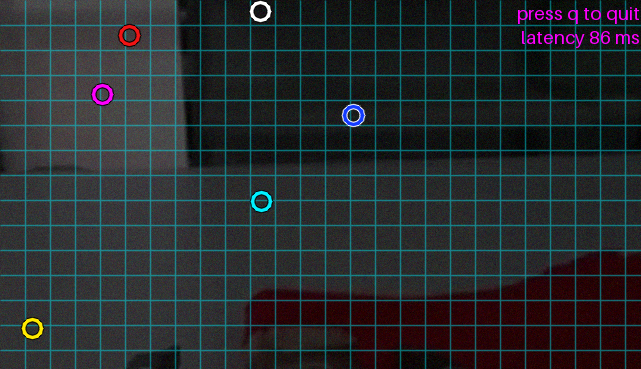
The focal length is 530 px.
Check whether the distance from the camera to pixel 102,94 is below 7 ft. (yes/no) yes
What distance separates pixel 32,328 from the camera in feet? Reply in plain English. Somewhere near 1.0 ft.
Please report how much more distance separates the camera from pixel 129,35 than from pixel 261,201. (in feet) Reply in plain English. 3.4 ft behind.
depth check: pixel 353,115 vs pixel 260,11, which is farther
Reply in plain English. I think pixel 260,11.
